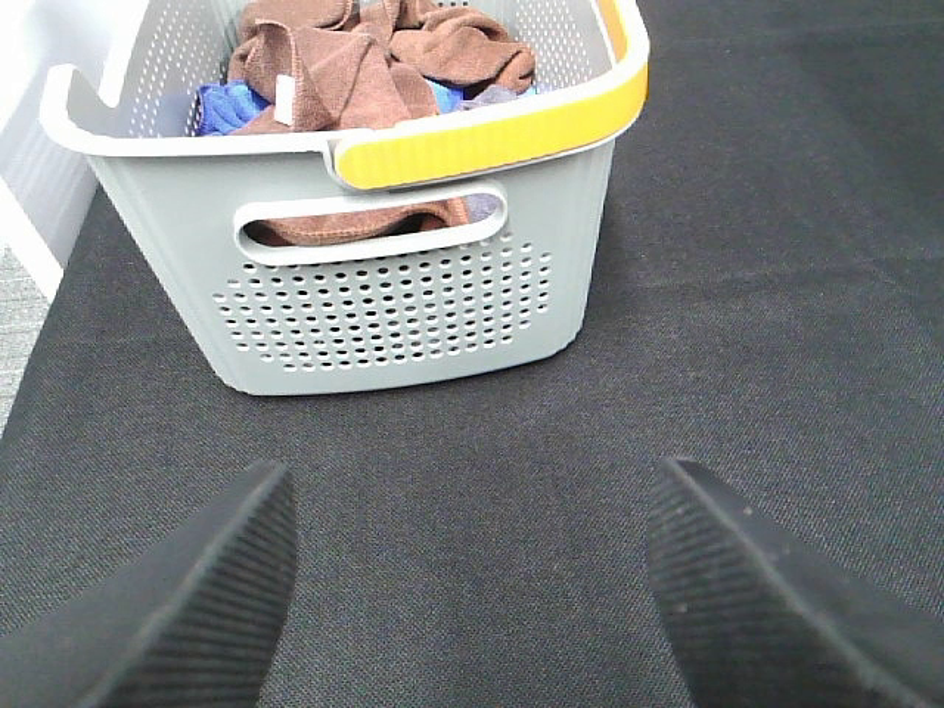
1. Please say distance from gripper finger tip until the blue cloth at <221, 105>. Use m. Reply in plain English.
The Euclidean distance from the gripper fingertips to the blue cloth at <221, 105> is 0.447 meters.
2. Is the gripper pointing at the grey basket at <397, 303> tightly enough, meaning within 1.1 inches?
Nope
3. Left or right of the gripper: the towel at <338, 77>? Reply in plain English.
To bring the tool in line with the towel at <338, 77>, nudge it left.
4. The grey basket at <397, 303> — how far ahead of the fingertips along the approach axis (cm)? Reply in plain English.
The gripper's remaining advance to be level with the grey basket at <397, 303> is 25.0 centimeters.
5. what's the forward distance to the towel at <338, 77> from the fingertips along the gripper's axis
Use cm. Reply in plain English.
The gripper's remaining advance to be level with the towel at <338, 77> is 40.0 centimeters.
